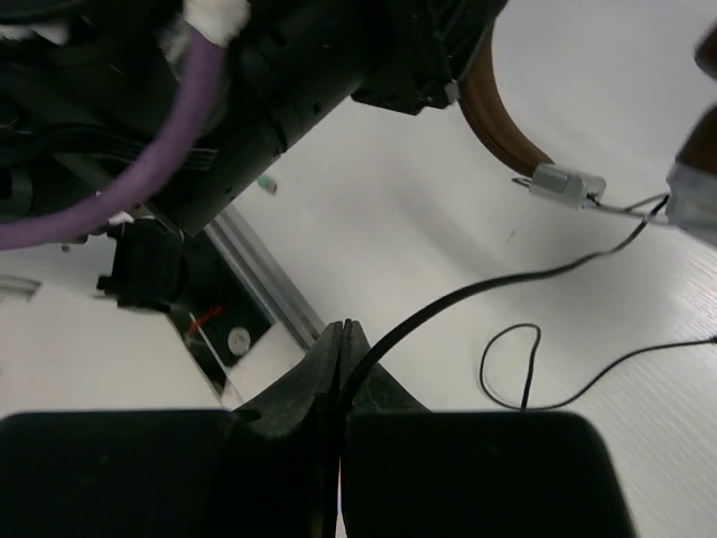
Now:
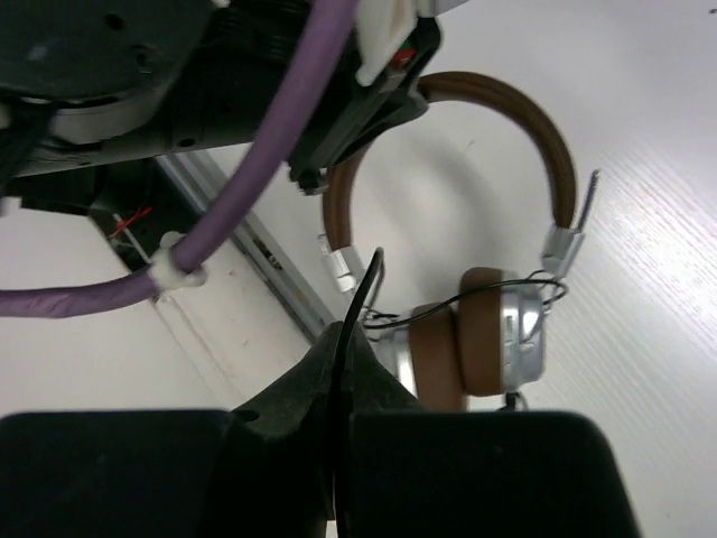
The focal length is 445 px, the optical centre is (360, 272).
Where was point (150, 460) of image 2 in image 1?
on the gripper
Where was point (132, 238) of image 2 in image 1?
[204, 336]
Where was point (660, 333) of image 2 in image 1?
out of view
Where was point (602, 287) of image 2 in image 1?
[668, 371]
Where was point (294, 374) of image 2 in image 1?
on the gripper
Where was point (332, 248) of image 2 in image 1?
moved
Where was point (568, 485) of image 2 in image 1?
on the gripper
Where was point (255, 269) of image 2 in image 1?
hidden
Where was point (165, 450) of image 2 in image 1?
on the gripper
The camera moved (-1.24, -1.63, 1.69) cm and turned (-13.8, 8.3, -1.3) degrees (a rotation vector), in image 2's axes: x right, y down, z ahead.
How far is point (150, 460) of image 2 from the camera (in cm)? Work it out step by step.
Match in image 1: it moves with the camera, so can't triangulate
Depth by eye ≈ 3.1 cm
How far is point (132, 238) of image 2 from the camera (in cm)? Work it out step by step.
Match in image 1: (204, 336)
Lens distortion: small
Corrected for the turn = (204, 336) rotated by (13.8, -8.3, 1.3) degrees = (128, 224)
Shift in y = 224 − 238 = -14 px
Pixels from centre = 224 − 272 = -48 px
Depth = (focal length × move down − pixels from centre × move ahead) ÷ shift = (445 × (-1.63) − (-48) × 1.69) ÷ (-14) = (-725.35 − (-81.12)) ÷ (-14) = -644.23 ÷ (-14) = 46.0 cm
